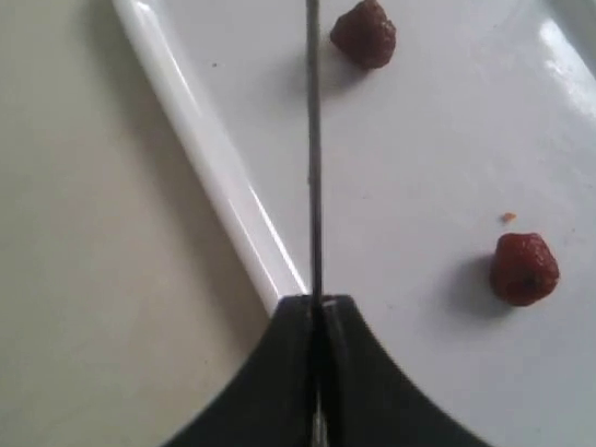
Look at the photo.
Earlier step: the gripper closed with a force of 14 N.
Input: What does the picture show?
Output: A dark gripper holds a thin rod over a white tray with two dark red, berry-like pieces on it.
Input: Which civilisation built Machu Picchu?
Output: The Inca civilisation built Machu Picchu.
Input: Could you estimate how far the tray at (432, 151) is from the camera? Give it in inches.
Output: 9
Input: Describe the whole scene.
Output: A white tray with a raised rim sits on a plain beige surface, with two dark red, berry-like pieces and a small orange crumb on it. A dark gripper at the bottom edge holds a thin rod that runs up to the top of the view.
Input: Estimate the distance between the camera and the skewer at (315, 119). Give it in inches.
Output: 8
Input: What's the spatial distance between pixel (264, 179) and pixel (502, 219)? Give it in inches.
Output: 4
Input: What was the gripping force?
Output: 14 N
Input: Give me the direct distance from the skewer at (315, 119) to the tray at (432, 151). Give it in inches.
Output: 2
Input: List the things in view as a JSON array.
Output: ["white tray", "dark red berry-like piece", "dark red berry-like piece", "small orange crumb", "thin rod", "dark gripper", "beige surface"]
